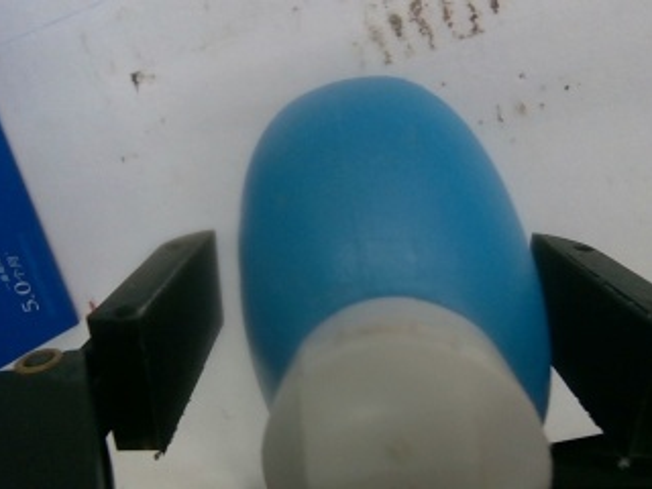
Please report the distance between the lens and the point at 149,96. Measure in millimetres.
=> Maybe 231 mm.
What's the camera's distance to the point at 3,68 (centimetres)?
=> About 23.7 cm.
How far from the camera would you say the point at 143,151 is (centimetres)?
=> I'd say 23.8 cm.
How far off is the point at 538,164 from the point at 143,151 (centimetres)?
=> Looks like 20.5 cm.
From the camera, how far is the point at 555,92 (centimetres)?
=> It's 20.9 cm away.
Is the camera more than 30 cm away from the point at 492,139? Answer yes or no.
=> No.
